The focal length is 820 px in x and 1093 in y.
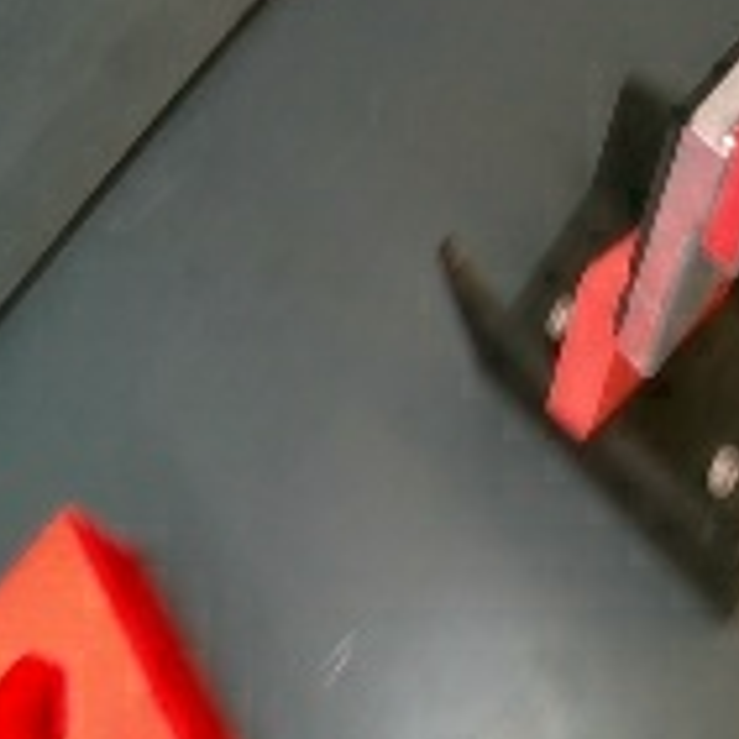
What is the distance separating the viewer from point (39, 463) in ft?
1.315

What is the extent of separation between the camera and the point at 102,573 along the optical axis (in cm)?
31.6

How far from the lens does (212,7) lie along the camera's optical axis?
1.439ft

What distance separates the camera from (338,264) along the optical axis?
15.12 inches

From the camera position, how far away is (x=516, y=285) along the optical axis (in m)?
0.353

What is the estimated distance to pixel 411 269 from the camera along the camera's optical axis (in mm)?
371

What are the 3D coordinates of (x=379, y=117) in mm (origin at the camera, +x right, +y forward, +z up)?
(5, 403, 94)

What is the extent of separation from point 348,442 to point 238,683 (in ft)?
0.277

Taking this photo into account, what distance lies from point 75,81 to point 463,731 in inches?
12.06

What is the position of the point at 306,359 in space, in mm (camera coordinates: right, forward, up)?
(-28, 374, 4)

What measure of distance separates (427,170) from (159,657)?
0.645ft

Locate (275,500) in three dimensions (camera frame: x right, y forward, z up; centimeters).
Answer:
(-4.0, 35.7, -4.1)

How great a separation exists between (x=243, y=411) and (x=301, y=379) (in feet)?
0.093

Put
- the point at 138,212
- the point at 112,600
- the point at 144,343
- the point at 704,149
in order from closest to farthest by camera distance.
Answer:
the point at 704,149
the point at 112,600
the point at 144,343
the point at 138,212

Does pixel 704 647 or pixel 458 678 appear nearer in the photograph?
pixel 704 647

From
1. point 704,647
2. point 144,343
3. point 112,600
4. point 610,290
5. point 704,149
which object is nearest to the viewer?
point 704,149

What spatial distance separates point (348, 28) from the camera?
1.403ft

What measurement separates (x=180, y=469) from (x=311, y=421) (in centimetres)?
6.3

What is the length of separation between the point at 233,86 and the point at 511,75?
15.1 cm

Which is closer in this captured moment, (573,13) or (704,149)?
(704,149)

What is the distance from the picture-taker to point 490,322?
28.4 centimetres

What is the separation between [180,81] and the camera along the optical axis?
44.0 centimetres

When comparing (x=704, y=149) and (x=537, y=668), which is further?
(x=537, y=668)
